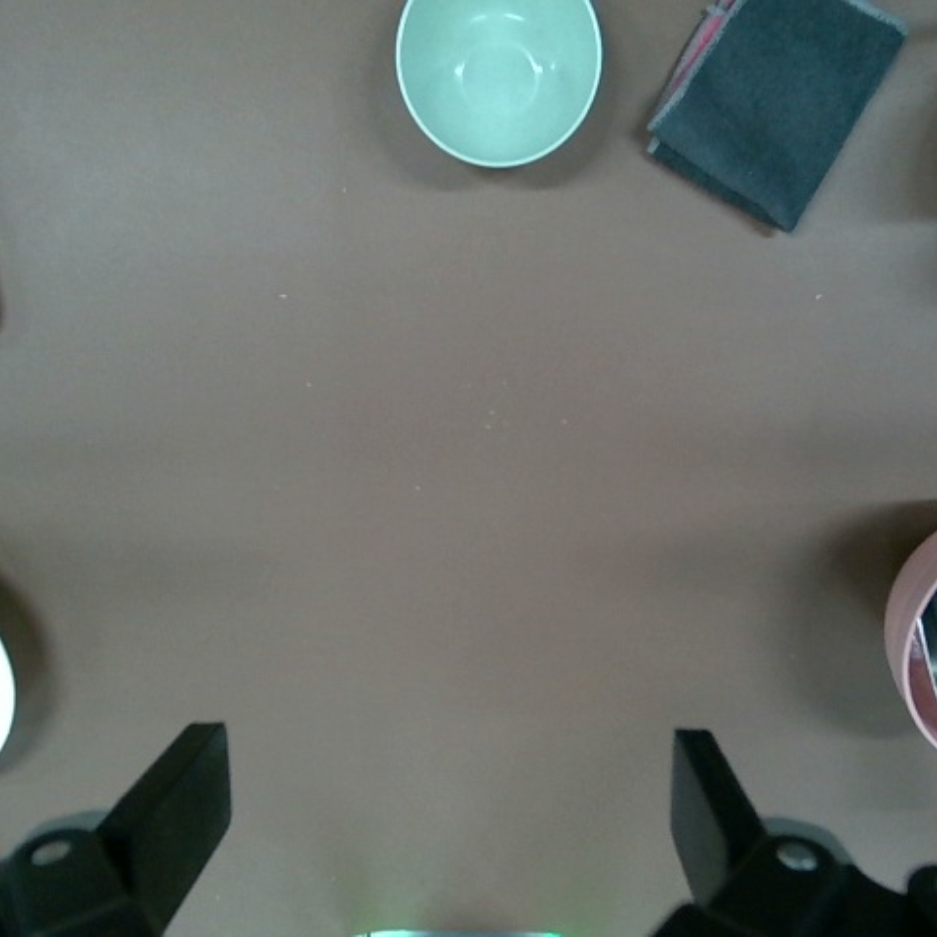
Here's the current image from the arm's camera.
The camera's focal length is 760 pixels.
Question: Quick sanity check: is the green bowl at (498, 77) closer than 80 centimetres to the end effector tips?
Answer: Yes.

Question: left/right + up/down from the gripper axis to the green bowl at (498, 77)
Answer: 0.9 centimetres to the right, 26.8 centimetres up.

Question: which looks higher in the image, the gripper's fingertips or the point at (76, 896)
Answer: The gripper's fingertips.

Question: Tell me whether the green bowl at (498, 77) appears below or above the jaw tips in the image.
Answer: Above.

